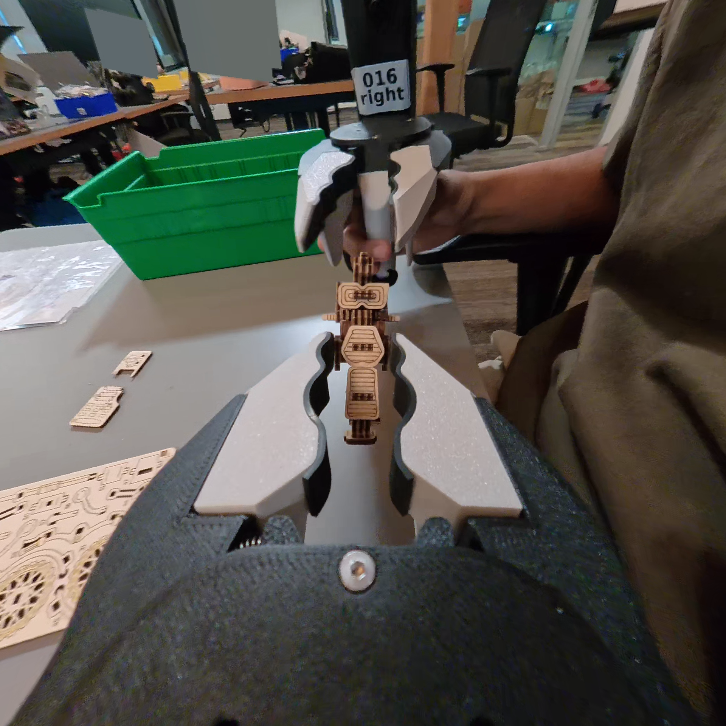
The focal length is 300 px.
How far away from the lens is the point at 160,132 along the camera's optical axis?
2.786 m

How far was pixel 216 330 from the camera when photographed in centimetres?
30.6

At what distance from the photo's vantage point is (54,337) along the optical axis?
31.9 cm

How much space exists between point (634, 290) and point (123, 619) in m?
0.265

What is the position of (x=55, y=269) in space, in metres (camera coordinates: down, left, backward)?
(-0.133, 0.434, -0.430)

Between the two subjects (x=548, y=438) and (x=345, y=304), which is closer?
(x=345, y=304)

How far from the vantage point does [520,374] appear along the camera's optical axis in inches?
10.82

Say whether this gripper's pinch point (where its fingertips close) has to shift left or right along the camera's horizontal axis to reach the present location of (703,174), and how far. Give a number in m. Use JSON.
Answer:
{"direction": "right", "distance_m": 0.161}

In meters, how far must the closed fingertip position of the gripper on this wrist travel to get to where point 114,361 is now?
0.270

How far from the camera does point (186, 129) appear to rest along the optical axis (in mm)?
2802

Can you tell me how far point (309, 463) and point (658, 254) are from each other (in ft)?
0.706

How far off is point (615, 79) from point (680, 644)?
5603 millimetres

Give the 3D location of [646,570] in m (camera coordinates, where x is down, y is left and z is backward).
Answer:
(0.089, -0.121, -0.130)

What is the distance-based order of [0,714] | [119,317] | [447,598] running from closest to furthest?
[447,598]
[0,714]
[119,317]

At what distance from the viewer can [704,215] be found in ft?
0.458

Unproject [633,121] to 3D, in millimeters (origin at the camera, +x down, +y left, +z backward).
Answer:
(-179, -201, -226)

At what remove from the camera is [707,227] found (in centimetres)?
13.9

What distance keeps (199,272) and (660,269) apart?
0.442 metres

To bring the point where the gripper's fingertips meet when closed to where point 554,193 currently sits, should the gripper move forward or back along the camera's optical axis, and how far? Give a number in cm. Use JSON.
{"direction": "forward", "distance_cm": 13.5}

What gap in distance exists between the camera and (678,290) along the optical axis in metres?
0.158

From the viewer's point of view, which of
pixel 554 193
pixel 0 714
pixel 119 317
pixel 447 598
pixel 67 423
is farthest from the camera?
pixel 119 317

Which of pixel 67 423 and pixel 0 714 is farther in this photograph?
pixel 67 423

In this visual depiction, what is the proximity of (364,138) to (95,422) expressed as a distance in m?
0.289

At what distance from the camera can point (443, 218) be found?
28.0 cm

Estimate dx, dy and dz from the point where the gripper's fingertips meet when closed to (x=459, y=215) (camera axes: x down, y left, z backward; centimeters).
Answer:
(-12.5, -9.1, -13.6)

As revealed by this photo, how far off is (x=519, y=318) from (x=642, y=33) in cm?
288.2

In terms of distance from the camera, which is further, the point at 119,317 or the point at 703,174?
the point at 119,317
